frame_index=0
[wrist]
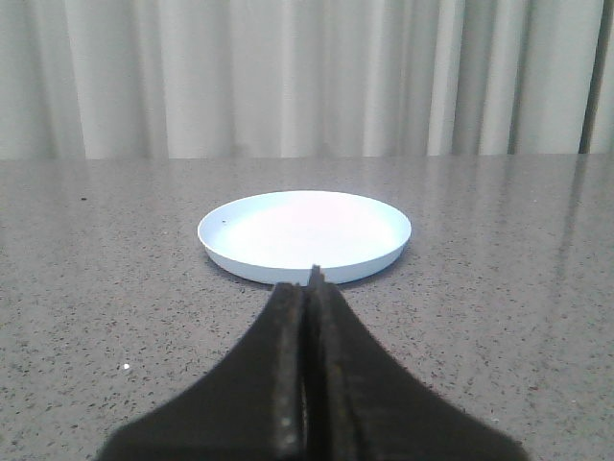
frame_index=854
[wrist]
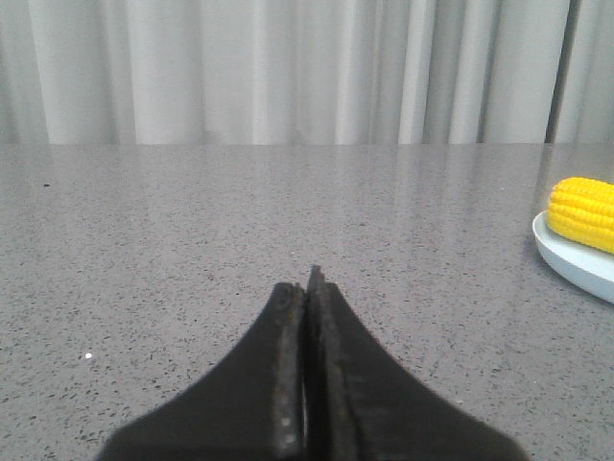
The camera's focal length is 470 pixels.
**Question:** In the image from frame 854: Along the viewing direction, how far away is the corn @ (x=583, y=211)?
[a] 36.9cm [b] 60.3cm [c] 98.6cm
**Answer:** [a]

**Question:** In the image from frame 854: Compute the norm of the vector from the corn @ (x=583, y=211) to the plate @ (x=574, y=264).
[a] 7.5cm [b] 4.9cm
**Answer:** [a]

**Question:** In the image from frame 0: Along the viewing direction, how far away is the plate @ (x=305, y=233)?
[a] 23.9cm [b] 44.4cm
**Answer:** [b]

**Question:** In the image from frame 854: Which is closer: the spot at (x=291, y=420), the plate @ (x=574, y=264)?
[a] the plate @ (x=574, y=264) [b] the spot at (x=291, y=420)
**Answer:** [b]

